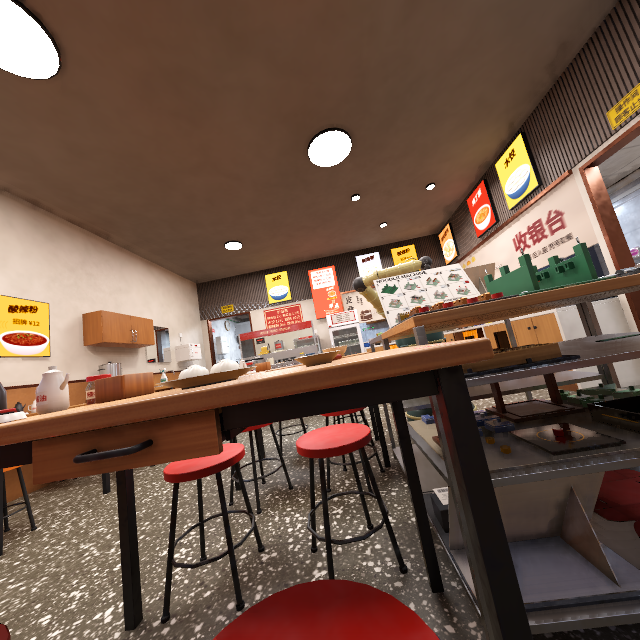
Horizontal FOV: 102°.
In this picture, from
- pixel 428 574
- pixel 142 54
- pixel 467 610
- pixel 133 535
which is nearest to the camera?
pixel 467 610

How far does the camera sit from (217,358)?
666.2cm

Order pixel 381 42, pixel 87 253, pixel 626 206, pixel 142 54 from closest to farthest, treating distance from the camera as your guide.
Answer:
pixel 142 54
pixel 381 42
pixel 87 253
pixel 626 206

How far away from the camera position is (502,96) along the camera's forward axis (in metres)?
2.713

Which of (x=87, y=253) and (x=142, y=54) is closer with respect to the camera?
(x=142, y=54)

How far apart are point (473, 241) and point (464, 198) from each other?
0.793 metres

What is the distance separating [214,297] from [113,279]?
94.04 inches

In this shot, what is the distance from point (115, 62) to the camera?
186.0cm

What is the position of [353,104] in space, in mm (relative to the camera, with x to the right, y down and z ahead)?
(325, -2093, 2502)

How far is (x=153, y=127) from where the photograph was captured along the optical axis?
2.371m

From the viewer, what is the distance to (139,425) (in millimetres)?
391

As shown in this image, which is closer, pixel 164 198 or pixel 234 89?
pixel 234 89

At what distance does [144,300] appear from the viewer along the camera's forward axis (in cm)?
447.5

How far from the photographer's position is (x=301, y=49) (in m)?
1.986

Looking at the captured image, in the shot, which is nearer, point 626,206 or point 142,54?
point 142,54

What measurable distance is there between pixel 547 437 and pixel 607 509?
45.9 cm

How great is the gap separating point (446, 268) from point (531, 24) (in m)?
2.577

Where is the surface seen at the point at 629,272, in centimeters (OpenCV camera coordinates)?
(105.5, -16.2, 87.8)

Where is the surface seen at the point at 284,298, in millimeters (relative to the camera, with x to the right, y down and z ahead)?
(-829, -502, 6017)

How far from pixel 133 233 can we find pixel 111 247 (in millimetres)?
468

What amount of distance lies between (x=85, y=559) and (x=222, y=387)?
1.735 meters

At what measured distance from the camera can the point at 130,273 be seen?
4276mm

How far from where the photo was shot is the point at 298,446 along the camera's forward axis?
3.146ft
